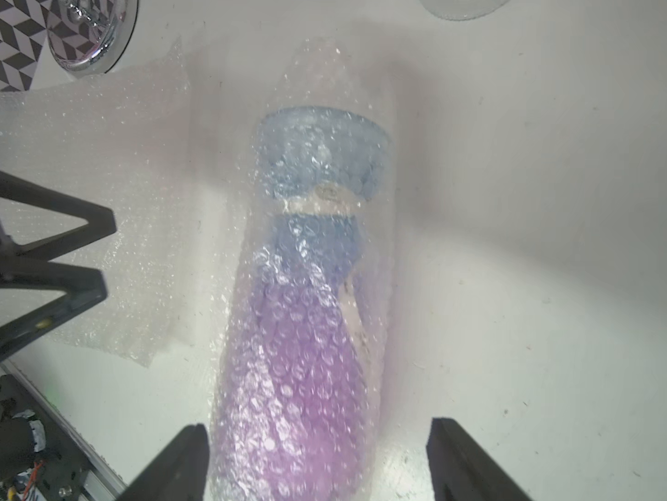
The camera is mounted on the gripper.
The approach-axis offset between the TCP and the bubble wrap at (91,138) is thirty-five centimetres.
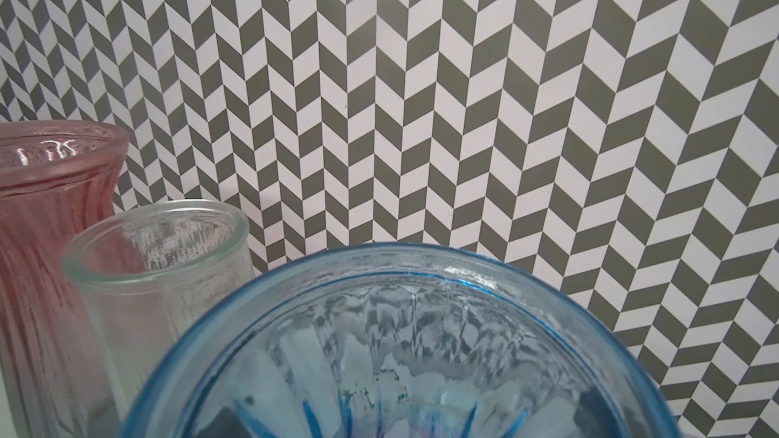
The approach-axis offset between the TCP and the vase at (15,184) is eight centimetres.
